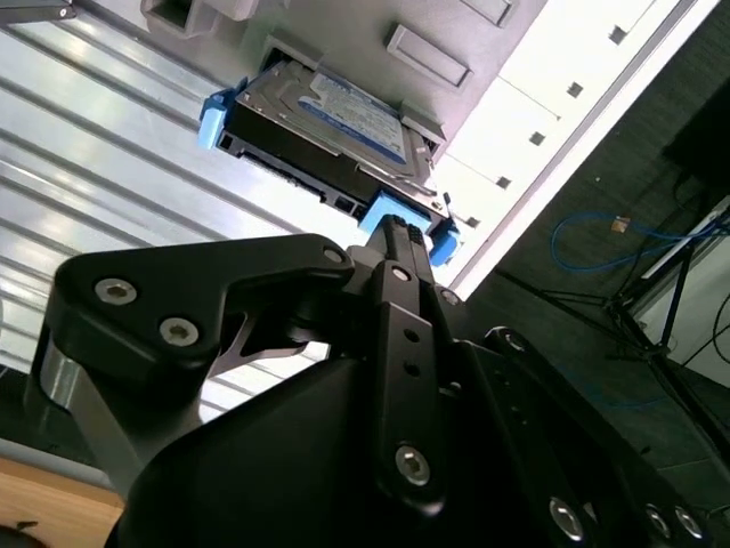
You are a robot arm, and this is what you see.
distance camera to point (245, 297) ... 9.5 centimetres.
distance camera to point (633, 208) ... 123.2 centimetres.
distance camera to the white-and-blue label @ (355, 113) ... 24.4 centimetres.
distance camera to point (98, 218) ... 37.5 centimetres.
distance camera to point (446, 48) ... 29.3 centimetres.
